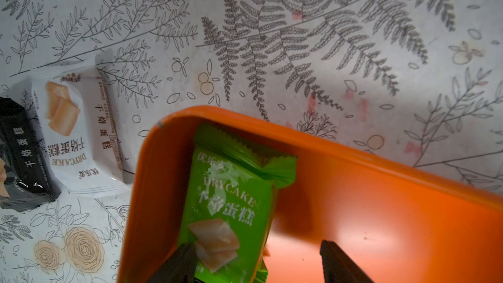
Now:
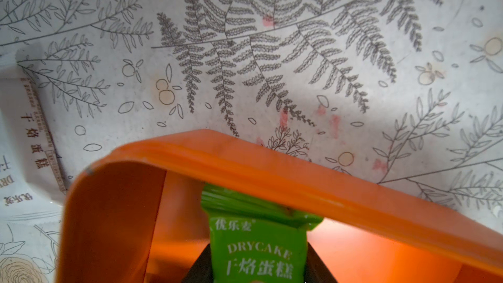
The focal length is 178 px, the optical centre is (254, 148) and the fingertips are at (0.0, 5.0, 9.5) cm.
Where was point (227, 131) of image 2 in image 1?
[259, 116]
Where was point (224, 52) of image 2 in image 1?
[257, 45]
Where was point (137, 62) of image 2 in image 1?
[184, 60]
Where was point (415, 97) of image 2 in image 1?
[450, 77]
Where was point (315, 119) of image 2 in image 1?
[342, 103]
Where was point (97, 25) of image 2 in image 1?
[154, 32]
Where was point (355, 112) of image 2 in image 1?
[384, 95]
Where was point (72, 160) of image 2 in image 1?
[128, 144]
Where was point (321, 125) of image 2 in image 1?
[348, 109]
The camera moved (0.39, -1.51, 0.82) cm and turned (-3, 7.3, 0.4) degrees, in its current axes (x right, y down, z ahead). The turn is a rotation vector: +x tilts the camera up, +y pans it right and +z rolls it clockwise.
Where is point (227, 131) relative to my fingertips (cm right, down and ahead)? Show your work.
Same point in image 1: (259, 116)
Lens distortion: small
With the camera's turn undone = (259, 116) rotated by (3, -7.3, -0.4) degrees = (236, 106)
Disparity in y = 106 - 131 = -25 px
Pixels from centre = 106 - 148 = -42 px
Depth = (focal length * move down - pixels from centre * move ahead) / disparity = (178 * (-1.51) - (-42) * 0.82) / (-25) = (-268.78 - (-34.44)) / (-25) = -234.34 / (-25) = 9.4 cm
Right of the camera = (x - centre x) * depth / focal length = (227 - 254) * 9.4 / 178 = -1.4 cm
Down from the camera = (y - centre y) * depth / focal length = (131 - 148) * 9.4 / 178 = -0.9 cm
Offset = (right, down, depth) - fingertips = (-1.4, -0.9, 9.4) - (0.0, 5.0, 9.5) = (-1.4, -5.9, -0.1) cm
Is that point where the fingertips would close? no
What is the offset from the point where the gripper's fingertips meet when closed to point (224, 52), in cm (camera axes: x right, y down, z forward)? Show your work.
Same point in image 1: (257, 45)
Lens distortion: small, but non-square pixels can throw off triangulation
Depth by eye: about 9.4 cm
Right of the camera: about -1.6 cm
Down from the camera: about -4.8 cm
Offset = (right, down, depth) - fingertips = (-1.6, -4.8, 9.4) - (0.0, 5.0, 9.5) = (-1.6, -9.8, -0.1) cm
Is that point where the fingertips would close? no
